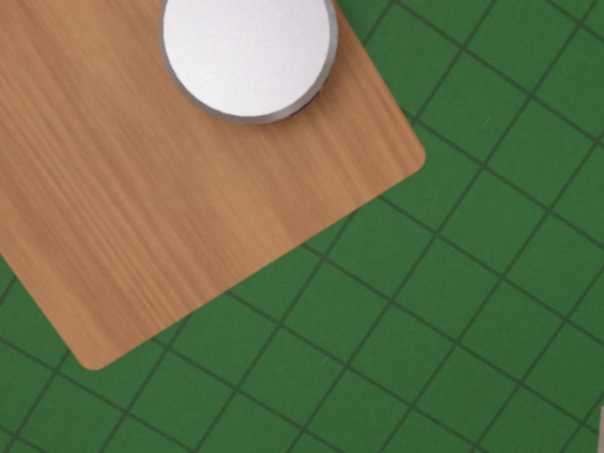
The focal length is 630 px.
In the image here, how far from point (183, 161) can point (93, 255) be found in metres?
0.071

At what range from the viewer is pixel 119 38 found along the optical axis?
33.0cm

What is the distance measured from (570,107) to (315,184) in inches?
5.66

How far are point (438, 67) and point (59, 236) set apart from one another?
0.222 metres

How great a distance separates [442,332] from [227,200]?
0.460ft

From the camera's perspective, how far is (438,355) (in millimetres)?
352

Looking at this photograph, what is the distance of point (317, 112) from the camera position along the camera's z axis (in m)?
0.333

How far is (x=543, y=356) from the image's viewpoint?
352 millimetres

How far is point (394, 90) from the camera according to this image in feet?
1.090

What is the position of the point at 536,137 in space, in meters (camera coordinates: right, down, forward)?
(0.127, -0.048, 0.335)

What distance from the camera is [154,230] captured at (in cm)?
34.3

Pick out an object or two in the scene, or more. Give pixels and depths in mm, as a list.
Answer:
- can (248, 55): 296 mm

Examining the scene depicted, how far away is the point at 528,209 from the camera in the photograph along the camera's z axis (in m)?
0.340

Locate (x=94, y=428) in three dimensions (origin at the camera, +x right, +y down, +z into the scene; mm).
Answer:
(-117, 114, 361)

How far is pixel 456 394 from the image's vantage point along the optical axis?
1.167ft
